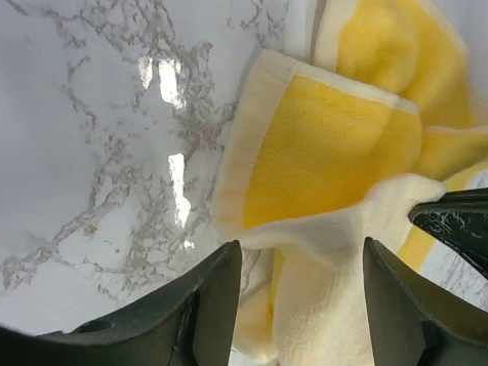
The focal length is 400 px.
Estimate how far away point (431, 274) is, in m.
0.346
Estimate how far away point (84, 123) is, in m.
0.148
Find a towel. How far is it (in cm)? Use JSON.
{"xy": [358, 135], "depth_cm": 20.7}
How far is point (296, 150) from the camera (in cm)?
19.6
